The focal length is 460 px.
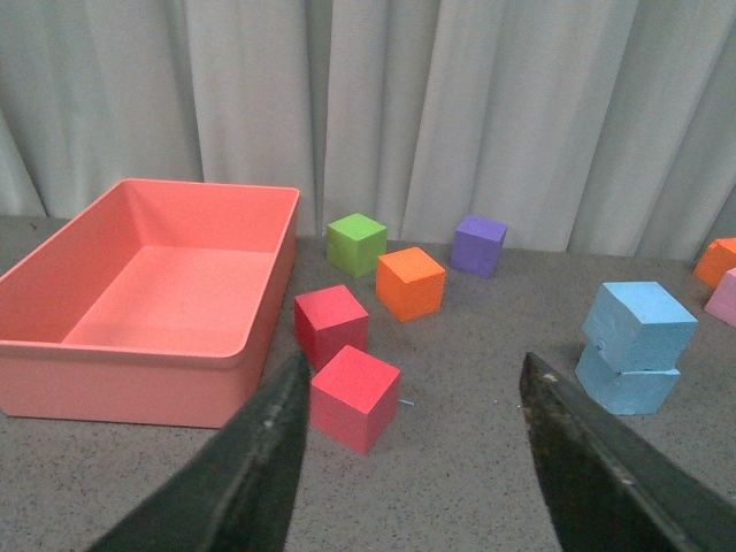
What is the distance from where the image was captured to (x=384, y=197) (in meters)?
0.703

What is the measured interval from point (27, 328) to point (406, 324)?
1.291 ft

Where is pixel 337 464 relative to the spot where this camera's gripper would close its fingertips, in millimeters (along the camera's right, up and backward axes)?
(-36, -136, -289)

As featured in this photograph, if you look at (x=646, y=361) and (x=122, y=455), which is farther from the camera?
(x=646, y=361)

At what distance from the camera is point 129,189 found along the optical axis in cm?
61.4

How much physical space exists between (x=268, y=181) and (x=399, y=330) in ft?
1.008

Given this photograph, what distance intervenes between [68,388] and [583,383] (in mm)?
488

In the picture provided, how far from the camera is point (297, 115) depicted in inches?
24.47

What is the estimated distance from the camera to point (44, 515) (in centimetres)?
33.9

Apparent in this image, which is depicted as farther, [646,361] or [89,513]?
[646,361]

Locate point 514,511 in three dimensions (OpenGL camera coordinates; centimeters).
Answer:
(11.8, -18.3, -36.4)

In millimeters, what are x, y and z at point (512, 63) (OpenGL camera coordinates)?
(188, 284, -592)

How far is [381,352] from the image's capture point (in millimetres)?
510

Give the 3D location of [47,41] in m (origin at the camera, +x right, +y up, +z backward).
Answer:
(-0.424, 0.320, -0.604)

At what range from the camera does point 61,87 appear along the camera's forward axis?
2.086 feet

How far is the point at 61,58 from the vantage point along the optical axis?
2.019 ft

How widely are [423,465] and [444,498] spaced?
1.31 inches

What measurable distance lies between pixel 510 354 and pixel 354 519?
259mm

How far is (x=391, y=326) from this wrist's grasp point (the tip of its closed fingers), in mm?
451

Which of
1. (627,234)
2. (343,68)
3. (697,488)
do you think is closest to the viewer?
(697,488)

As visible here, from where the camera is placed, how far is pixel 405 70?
607mm

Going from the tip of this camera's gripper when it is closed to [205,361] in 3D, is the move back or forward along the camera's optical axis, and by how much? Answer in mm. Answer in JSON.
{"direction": "forward", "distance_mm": 249}

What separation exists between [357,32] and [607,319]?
0.427 meters

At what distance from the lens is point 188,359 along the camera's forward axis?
0.348 meters

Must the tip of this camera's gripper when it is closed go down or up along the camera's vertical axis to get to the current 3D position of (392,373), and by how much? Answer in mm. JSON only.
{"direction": "down", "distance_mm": 61}

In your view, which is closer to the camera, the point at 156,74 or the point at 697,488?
the point at 697,488

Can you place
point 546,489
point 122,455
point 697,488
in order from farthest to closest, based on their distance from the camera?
point 122,455 > point 546,489 > point 697,488
